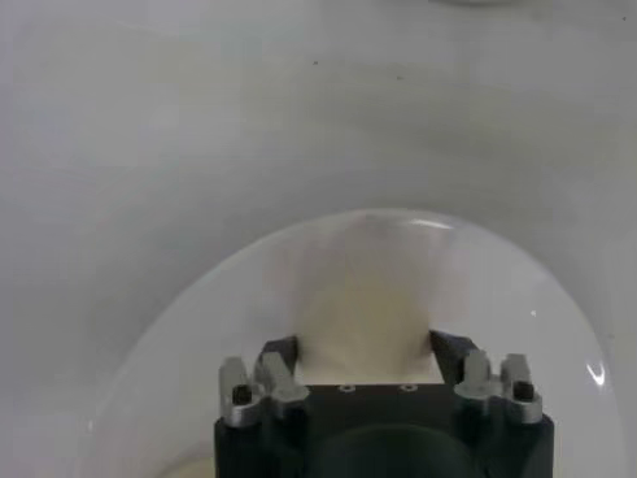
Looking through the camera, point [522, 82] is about 26.9 centimeters away.
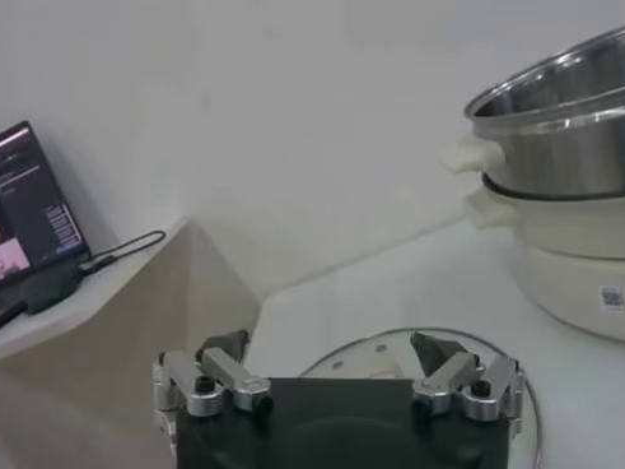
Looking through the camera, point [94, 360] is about 88.9 centimeters away.
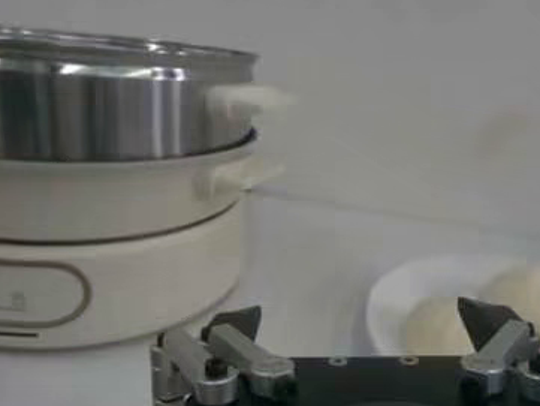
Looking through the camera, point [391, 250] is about 59.6 centimeters away.
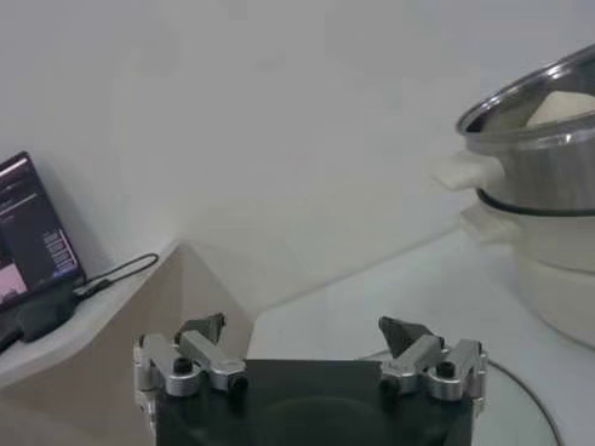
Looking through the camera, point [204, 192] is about 72.1 centimeters away.
